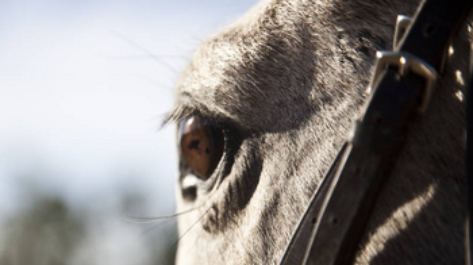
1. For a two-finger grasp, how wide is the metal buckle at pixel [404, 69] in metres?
0.026 m
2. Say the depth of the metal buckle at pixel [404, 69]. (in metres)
0.363 m
